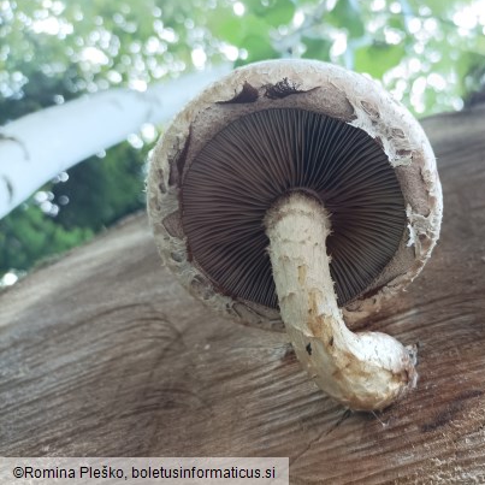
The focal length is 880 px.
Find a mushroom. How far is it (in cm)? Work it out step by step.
Location: (300, 214)
Edges: (230, 75), (394, 400)
Apparent size = √((394 - 230)² + (400 - 75)²) = 364 px
True size ≈ 9.8 cm
Depth = focal length × true size / apparent size = 880 × 9.8 / 364 = 23.7 cm
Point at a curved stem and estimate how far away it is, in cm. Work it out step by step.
Location: (323, 319)
Edges: (272, 208), (378, 408)
Apparent size = √((378 - 272)² + (408 - 208)²) = 226 px
True size ≈ 5.9 cm
Depth = focal length × true size / apparent size = 880 × 5.9 / 226 = 23.0 cm
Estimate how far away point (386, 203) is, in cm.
24.7
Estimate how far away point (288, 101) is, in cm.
22.7
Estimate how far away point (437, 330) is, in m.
0.240
